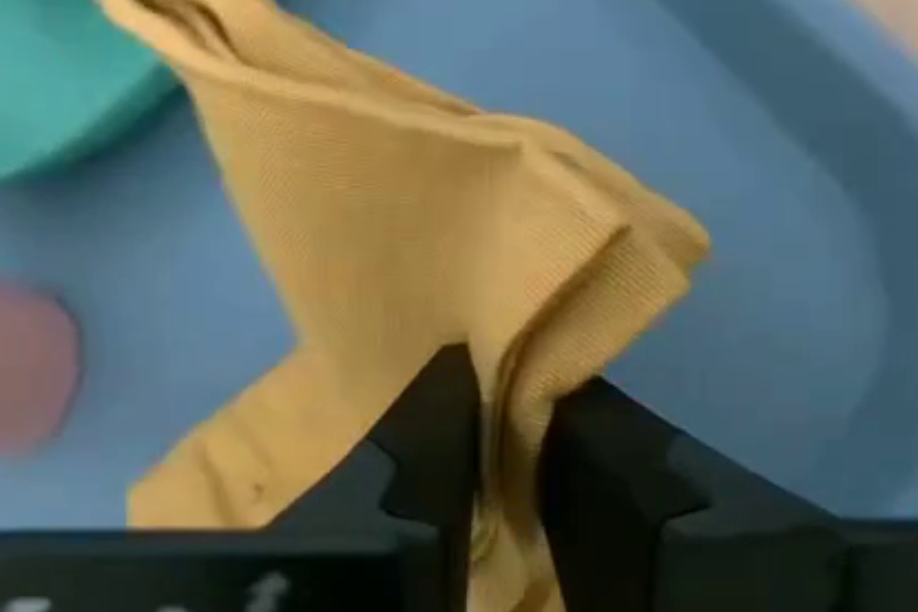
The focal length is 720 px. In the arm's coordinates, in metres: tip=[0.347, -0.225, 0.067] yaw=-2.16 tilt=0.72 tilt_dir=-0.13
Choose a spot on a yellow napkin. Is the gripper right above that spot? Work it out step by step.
Yellow napkin: pixel (540, 356)
Where the gripper would land: (490, 366)
Error right in the image ≈ 0.012 m
Error up in the image ≈ -0.002 m
Image right, in the arm's axes = (cos(yaw), sin(yaw)) = (cos(-2.16), sin(-2.16)) = (-0.556, -0.831)
Image up, in the arm's axes = (-sin(yaw), cos(yaw)) = (0.831, -0.556)
Move = error right × image right + error up × image up = 0.012 × (-0.556, -0.831) + (-0.002) × (0.831, -0.556) = (-0.008, -0.009) m
New position = tip + move = (0.347, -0.225) + (-0.008, -0.009) = (0.339, -0.234) m
Distance to move = √((-0.008)² + (-0.009)²) = 0.012 m
Lined up (within 0.02 m)? 0.012 < 0.02, so yes
